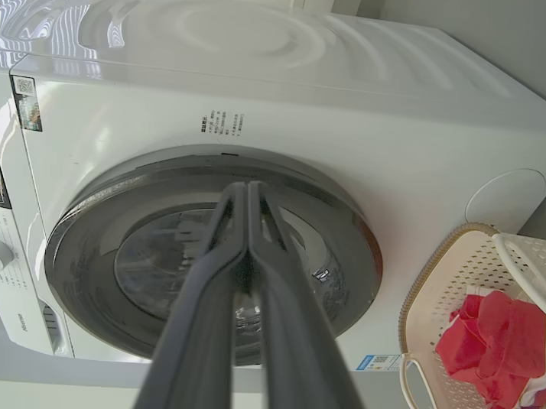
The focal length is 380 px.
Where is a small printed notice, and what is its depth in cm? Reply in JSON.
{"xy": [220, 121], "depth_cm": 42.7}
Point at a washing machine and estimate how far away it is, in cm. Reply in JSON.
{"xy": [115, 98], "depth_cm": 41.2}
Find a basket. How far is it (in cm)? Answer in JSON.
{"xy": [485, 258], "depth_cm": 52.0}
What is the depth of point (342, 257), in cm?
49.6
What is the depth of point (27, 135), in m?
0.44
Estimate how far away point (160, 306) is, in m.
0.63
